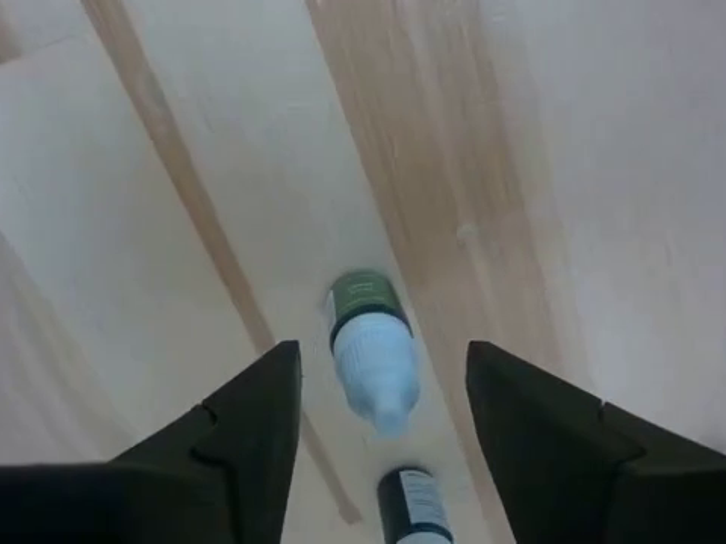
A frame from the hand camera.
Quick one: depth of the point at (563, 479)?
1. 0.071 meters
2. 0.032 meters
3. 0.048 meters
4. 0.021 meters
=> 1.
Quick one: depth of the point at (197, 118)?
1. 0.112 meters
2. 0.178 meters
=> 1.
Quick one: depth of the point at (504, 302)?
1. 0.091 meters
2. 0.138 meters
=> 2.
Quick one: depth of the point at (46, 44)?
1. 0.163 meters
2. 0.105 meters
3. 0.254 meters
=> 2.
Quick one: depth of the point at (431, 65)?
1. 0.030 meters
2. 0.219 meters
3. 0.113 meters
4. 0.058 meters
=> 3.
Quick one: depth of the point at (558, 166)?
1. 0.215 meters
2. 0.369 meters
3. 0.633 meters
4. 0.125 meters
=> 4.
